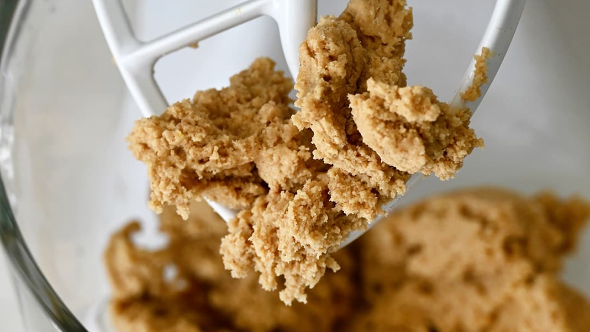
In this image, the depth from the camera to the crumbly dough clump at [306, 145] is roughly 0.442 m.
